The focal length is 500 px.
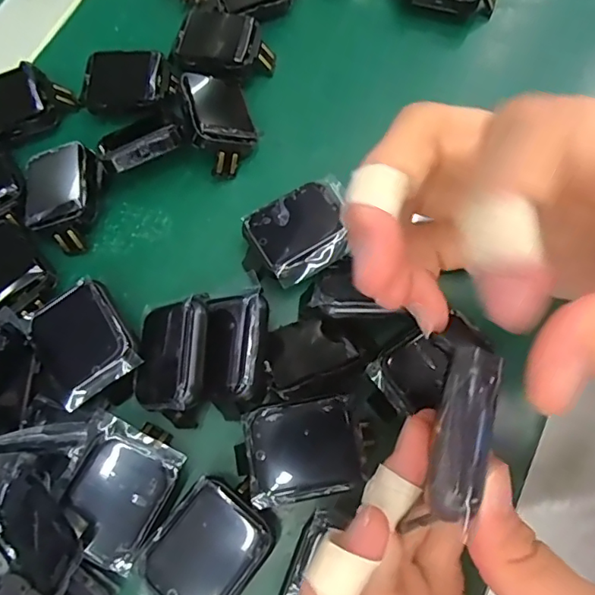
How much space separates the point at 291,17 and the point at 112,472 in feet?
0.79

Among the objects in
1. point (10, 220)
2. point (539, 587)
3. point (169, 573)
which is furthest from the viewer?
point (10, 220)

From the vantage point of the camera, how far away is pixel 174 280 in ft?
0.74

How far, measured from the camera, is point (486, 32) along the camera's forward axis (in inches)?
10.49

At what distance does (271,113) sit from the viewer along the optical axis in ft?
0.82

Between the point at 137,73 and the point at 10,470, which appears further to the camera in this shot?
the point at 137,73

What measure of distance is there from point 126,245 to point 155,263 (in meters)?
0.02

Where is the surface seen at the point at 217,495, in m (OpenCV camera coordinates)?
(-0.029, 0.071, 0.181)

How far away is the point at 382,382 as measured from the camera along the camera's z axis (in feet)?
0.64

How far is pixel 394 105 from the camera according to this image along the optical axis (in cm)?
25.6

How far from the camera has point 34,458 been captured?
0.629 ft

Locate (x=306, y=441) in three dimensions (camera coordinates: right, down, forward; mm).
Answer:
(4, 53, 186)

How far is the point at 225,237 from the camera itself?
9.14 inches

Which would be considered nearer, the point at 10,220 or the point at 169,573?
the point at 169,573

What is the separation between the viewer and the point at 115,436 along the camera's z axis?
187 millimetres

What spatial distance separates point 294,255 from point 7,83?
0.17m

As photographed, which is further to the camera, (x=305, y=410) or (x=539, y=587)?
(x=305, y=410)

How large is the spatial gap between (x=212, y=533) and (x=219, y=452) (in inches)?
1.32

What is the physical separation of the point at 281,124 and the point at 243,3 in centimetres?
6.8

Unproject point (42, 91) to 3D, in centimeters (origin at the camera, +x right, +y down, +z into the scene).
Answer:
(-12.3, -10.0, 24.2)

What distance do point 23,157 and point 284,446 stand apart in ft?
0.62

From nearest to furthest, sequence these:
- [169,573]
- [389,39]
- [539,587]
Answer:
[539,587], [169,573], [389,39]

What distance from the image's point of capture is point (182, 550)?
0.18m
